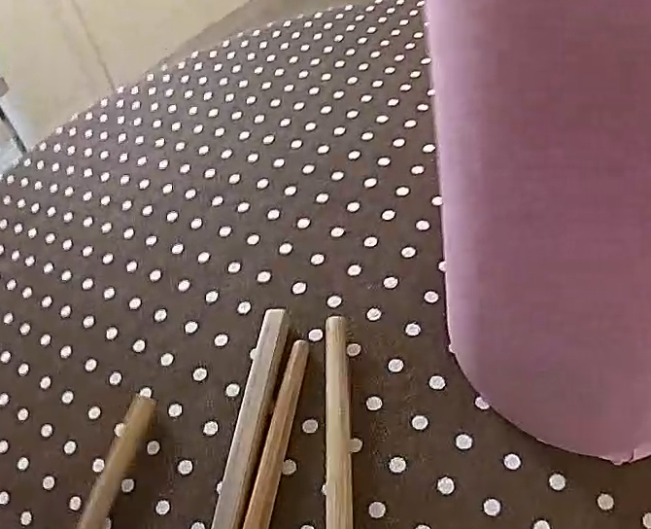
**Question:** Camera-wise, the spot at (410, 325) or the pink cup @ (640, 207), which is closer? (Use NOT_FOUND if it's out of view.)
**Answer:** the pink cup @ (640, 207)

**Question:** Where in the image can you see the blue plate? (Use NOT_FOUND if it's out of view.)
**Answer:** NOT_FOUND

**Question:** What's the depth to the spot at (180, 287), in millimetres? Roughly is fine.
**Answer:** 170mm

